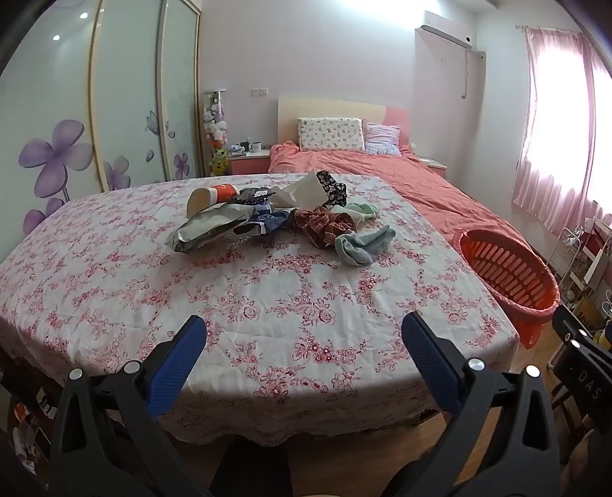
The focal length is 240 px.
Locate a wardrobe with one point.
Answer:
(114, 114)

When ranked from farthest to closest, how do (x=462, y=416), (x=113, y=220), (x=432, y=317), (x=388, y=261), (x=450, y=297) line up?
(x=113, y=220)
(x=388, y=261)
(x=450, y=297)
(x=432, y=317)
(x=462, y=416)

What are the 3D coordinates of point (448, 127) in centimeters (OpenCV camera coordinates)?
(190.9, -162.8, 242.1)

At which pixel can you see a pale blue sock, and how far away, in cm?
[363,244], 32.8 cm

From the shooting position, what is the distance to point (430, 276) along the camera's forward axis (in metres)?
0.294

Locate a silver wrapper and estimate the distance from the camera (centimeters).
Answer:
[206,229], 26.5 centimeters

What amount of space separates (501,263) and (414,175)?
59.29 inches

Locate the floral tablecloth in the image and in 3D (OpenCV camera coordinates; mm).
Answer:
[267, 298], at (-42, 54, 256)

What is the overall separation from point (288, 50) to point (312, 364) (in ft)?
9.179

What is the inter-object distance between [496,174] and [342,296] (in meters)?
3.200

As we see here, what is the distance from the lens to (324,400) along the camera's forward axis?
17.2cm

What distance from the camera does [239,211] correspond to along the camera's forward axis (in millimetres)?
298

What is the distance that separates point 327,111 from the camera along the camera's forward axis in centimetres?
221.0

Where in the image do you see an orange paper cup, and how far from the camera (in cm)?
(210, 197), 34.0 cm

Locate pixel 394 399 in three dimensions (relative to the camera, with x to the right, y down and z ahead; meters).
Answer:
(0.090, 0.151, 0.191)

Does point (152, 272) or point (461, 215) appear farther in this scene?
point (461, 215)

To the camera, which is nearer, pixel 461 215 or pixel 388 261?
pixel 388 261

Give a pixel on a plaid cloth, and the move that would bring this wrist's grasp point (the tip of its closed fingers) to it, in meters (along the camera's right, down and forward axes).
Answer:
(325,226), offset (0.029, -0.068, 0.199)

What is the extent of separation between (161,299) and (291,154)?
2.022 metres

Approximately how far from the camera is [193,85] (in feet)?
6.110

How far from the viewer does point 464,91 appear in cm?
210.4

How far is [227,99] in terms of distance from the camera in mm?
2099

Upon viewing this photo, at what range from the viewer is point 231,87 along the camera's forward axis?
6.660ft
